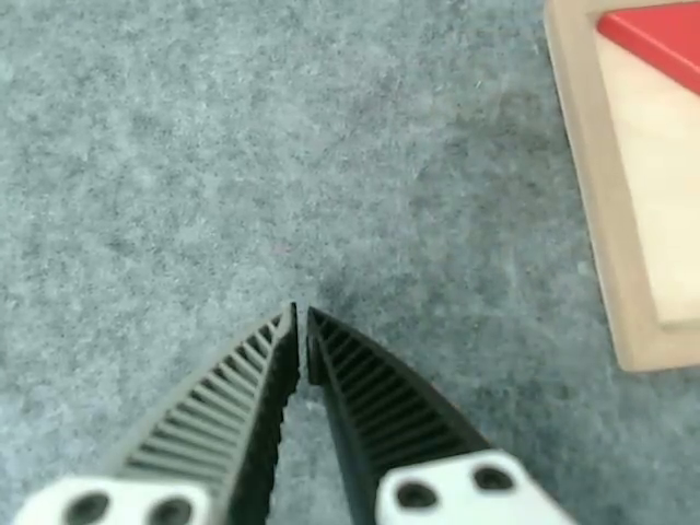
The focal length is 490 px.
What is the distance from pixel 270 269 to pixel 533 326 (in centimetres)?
8.3

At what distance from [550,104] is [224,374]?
0.133 m

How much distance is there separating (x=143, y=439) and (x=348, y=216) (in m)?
0.094

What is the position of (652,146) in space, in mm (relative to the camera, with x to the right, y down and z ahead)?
(96, -37, 157)

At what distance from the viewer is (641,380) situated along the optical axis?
146 mm

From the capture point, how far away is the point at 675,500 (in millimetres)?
139

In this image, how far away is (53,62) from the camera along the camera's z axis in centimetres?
17.5

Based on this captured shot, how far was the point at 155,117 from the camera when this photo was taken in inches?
6.68

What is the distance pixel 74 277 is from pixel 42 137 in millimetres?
51

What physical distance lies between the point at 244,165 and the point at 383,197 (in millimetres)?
48

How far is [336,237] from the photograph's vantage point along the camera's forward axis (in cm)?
15.8

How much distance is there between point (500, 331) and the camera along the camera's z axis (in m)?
0.150

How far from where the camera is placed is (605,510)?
13.9 cm

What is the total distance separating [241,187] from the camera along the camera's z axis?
16.3 cm

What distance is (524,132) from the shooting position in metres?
0.162

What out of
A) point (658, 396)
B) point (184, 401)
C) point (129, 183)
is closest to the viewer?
point (184, 401)

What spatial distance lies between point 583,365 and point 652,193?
0.058m

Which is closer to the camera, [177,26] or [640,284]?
[640,284]

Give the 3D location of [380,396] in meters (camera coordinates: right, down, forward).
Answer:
(0.006, 0.027, 0.099)

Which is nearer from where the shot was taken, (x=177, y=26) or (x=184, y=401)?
(x=184, y=401)

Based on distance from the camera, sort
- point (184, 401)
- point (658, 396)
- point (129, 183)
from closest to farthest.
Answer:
point (184, 401)
point (658, 396)
point (129, 183)

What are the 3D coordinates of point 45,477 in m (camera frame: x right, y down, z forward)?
(-0.092, 0.065, 0.149)
